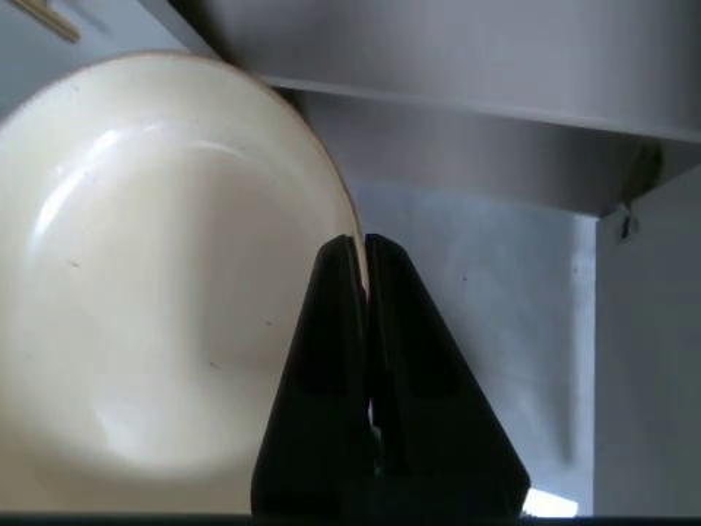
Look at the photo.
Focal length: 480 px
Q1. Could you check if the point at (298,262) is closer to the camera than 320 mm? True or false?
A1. true

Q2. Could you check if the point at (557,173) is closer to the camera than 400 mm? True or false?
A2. false

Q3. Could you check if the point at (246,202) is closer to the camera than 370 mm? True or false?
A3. true

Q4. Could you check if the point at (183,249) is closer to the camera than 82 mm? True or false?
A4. false

